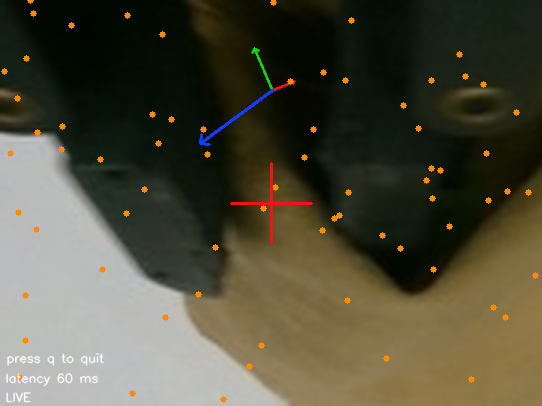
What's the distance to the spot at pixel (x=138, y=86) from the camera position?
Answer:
77 mm.
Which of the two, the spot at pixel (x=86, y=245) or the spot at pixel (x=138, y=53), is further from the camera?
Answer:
The spot at pixel (x=86, y=245).
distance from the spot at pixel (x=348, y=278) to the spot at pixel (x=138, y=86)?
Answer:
34 mm.
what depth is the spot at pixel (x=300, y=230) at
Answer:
97 mm.
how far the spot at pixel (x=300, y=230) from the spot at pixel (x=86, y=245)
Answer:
98 mm.
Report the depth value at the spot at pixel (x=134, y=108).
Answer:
77 mm.
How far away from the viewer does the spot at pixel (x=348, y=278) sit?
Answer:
95 mm.
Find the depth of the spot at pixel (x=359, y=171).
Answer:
78 mm.
